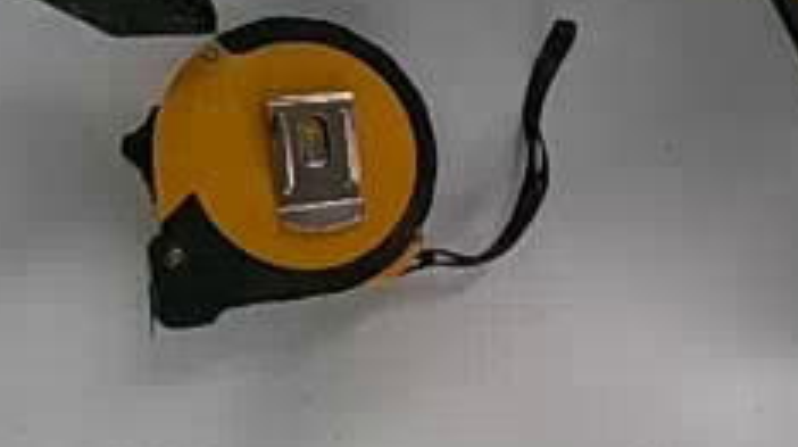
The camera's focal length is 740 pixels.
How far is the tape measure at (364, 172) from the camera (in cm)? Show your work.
Actual size ≈ 6.9 cm
Edges: (333, 26), (388, 279)
Size in the image = √((388 − 333)² + (279 − 26)²) = 259 px
Depth = focal length × actual size ÷ size in the image = 740 × 6.9 ÷ 259 = 19.7 cm
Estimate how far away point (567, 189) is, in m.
0.265
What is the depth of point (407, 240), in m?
0.202
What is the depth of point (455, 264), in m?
0.228
